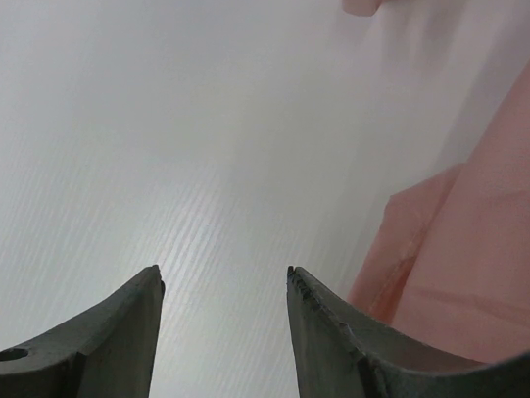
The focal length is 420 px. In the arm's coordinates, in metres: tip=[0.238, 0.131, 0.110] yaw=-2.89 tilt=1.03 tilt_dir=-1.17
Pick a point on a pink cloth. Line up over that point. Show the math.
Pink cloth: at (502, 274)
Going straight down, the gripper lands at: (265, 277)
Error right in the image ≈ 0.106 m
Error up in the image ≈ 0.001 m
Image right, in the arm's axes = (cos(yaw), sin(yaw)) = (cos(-2.89), sin(-2.89)) = (-0.969, -0.249)
Image up, in the arm's axes = (-sin(yaw), cos(yaw)) = (0.249, -0.969)
Move = error right · image right + error up · image up = 0.106 · (-0.969, -0.249) + 0.001 · (0.249, -0.969) = (-0.102, -0.027) m
Target = tip + move = (0.238, 0.131) + (-0.102, -0.027) = (0.136, 0.104) m
Length of the move = √((-0.102)² + (-0.027)²) = 0.106 m
Lined up to begin with (within 0.02 m)? 0.106 ≥ 0.02, so no
